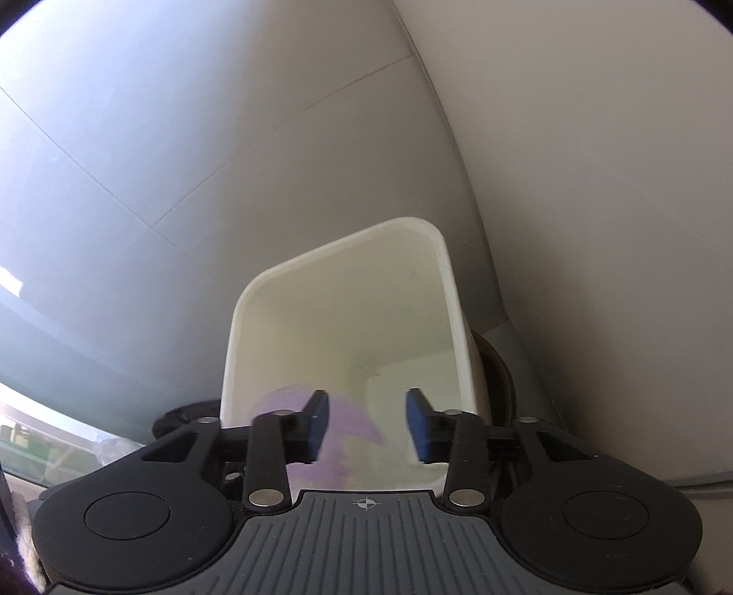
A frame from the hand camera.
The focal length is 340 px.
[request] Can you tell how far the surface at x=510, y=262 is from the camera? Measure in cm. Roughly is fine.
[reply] 39
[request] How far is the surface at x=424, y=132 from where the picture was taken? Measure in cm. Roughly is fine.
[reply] 32
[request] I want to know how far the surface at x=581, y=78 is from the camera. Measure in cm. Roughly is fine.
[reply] 9
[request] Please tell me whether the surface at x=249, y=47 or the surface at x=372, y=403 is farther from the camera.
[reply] surface at x=372, y=403
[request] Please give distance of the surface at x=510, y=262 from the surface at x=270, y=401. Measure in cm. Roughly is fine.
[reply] 32
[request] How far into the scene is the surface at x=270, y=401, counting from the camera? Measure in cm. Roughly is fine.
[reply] 33
